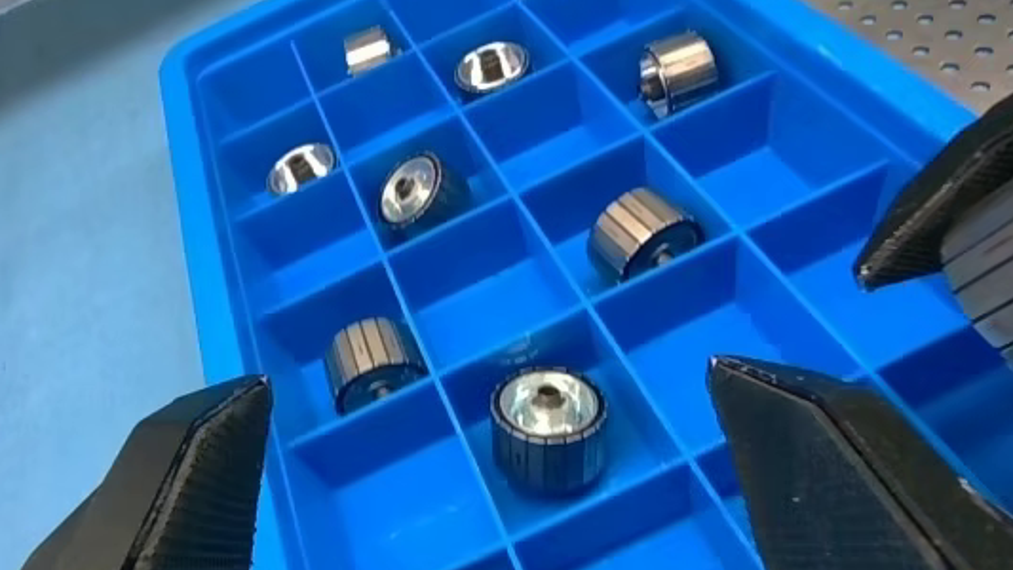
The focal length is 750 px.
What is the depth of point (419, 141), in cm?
30.2
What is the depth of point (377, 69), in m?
0.34
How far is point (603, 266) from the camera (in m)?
0.26
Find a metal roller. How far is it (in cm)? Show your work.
Location: (371, 360)
Edges: (330, 378), (411, 340)
Span in the image = sqrt((411 - 330)^2 + (378 - 340)^2) = 89 px
Real span ≈ 3.0 cm
Distance from the camera = focal length * real span / span in the image = 750 * 3.0 / 89 = 25.3 cm
